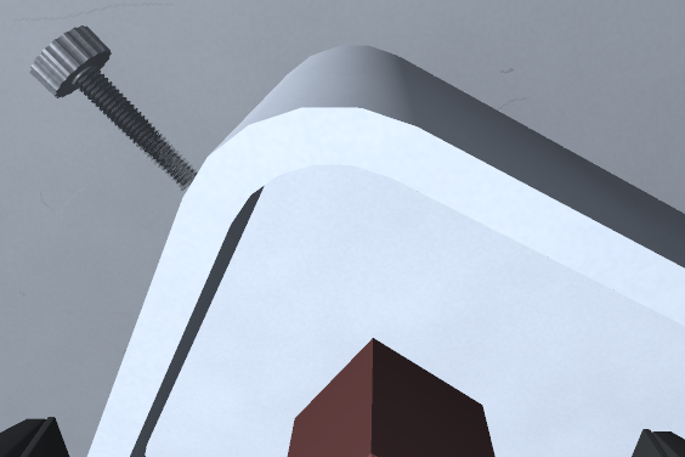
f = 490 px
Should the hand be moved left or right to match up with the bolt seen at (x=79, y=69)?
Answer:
left
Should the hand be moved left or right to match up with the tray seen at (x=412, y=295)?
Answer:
right
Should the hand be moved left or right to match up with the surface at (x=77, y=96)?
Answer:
left
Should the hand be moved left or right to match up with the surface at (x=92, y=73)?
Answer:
left
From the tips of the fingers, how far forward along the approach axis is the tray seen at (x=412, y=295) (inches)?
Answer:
approximately 0.9 inches
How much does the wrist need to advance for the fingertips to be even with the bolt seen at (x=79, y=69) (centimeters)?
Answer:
approximately 1.8 centimeters
